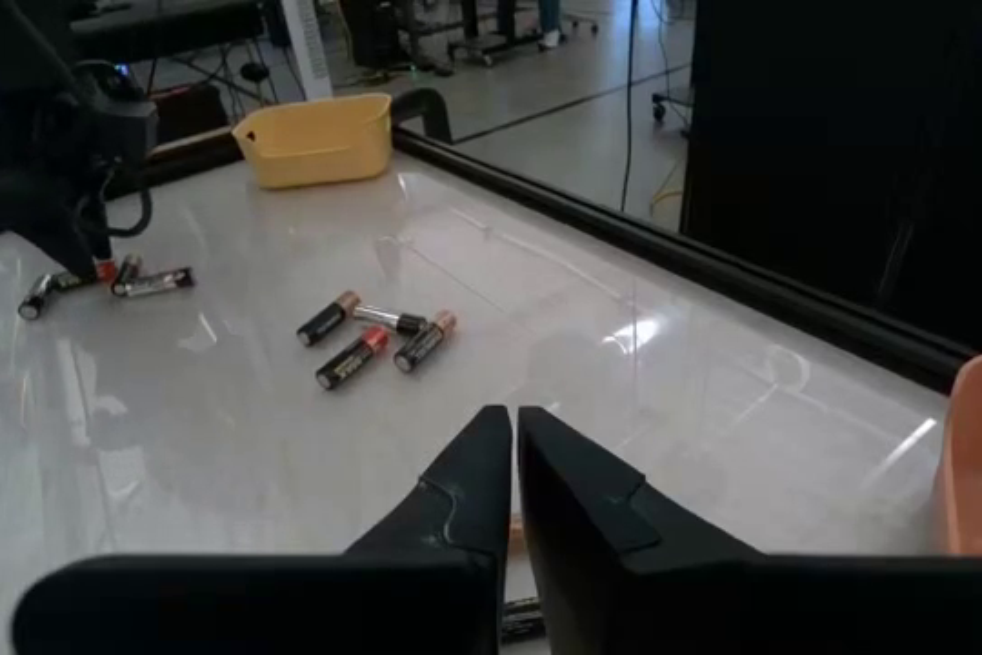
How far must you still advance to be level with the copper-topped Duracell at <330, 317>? The copper-topped Duracell at <330, 317> is 0.265 metres ahead.
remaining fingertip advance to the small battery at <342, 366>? I'd say 0.210 metres.
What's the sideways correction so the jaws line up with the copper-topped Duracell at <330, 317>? Close to 0.091 metres to the left.
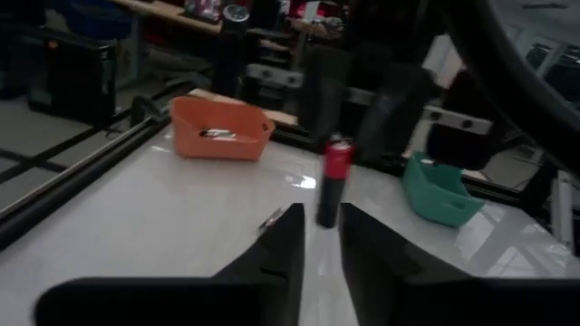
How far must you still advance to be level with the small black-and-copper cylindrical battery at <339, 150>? The small black-and-copper cylindrical battery is 0.040 metres ahead.
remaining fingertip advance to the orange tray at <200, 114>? I'd say 0.400 metres.
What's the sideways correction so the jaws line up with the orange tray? Close to 0.166 metres to the left.
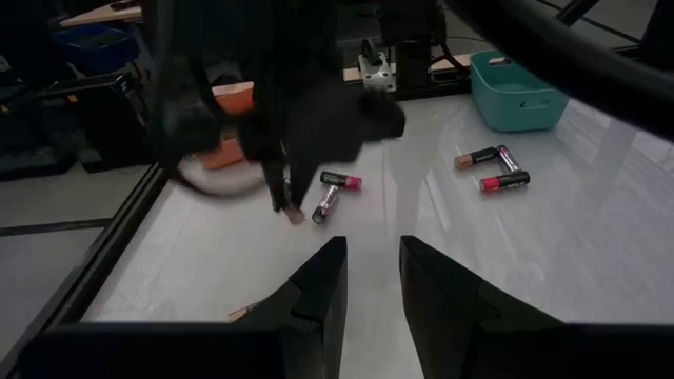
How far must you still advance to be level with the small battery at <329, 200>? The small battery at <329, 200> is 0.246 metres ahead.
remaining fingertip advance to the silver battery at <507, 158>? I'd say 0.278 metres.
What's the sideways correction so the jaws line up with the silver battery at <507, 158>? Close to 0.178 metres to the right.
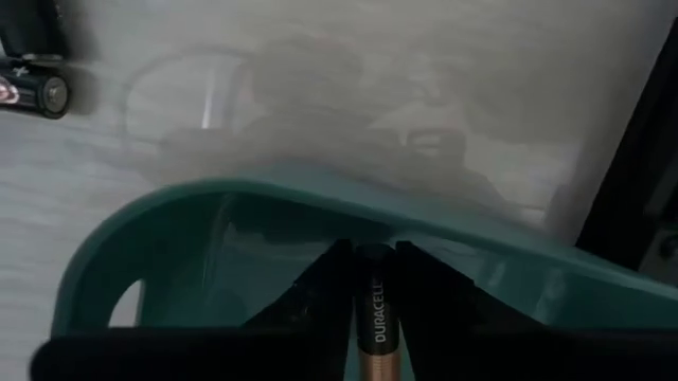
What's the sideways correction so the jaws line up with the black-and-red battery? Close to 0.093 metres to the left.
